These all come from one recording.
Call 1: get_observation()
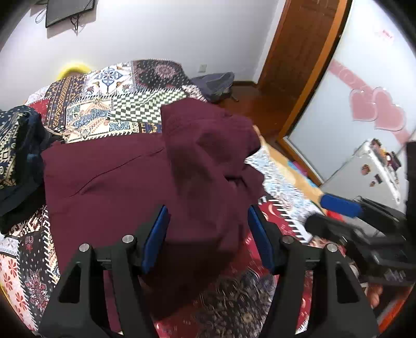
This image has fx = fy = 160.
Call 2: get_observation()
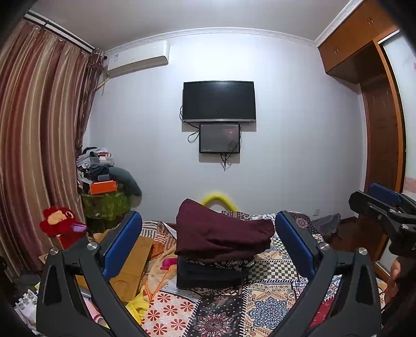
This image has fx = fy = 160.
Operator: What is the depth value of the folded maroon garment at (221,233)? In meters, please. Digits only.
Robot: 0.41
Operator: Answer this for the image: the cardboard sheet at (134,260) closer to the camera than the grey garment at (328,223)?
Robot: Yes.
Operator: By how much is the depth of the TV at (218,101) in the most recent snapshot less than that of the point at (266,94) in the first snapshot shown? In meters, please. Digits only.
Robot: 0.35
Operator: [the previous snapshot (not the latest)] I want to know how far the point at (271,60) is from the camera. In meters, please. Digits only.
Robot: 1.54
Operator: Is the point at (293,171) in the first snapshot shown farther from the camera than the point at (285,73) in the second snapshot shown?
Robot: No.
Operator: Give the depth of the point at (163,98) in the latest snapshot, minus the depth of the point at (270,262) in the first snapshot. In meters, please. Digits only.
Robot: 1.54
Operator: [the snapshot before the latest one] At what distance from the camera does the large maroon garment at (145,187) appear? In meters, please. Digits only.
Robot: 0.17
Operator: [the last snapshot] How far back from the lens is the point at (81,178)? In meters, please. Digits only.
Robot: 1.34
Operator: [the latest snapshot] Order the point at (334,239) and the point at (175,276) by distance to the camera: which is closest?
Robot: point at (175,276)
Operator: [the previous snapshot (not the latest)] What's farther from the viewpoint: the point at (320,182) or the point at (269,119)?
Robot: point at (269,119)
